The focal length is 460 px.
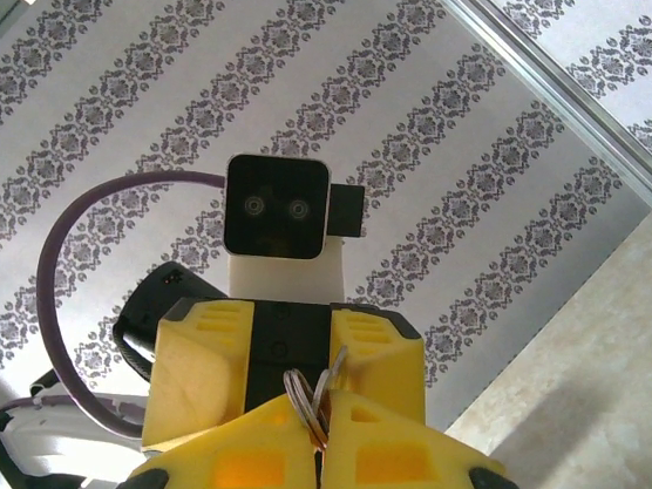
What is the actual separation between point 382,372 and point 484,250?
27.16 inches

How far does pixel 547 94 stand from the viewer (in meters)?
0.747

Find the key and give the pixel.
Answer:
[311,395]

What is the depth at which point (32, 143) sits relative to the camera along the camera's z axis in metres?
0.724

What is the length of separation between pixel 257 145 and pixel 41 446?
20.28 inches

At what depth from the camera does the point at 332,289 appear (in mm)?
197

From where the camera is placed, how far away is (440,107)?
0.754 m

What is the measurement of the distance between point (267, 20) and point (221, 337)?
73.6 centimetres

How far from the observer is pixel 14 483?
37.3 centimetres

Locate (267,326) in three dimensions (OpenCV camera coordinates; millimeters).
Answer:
(-23, 33, 182)

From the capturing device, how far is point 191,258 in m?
0.736

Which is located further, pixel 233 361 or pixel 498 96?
pixel 498 96

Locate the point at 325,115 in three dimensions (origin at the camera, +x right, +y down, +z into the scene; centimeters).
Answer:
(-0.1, -21.1, 74.7)

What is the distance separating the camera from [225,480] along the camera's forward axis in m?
0.071

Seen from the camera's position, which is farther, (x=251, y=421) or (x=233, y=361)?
(x=233, y=361)

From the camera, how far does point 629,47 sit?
0.604 m

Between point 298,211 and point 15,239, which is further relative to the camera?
point 15,239

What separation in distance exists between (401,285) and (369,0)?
0.471 meters
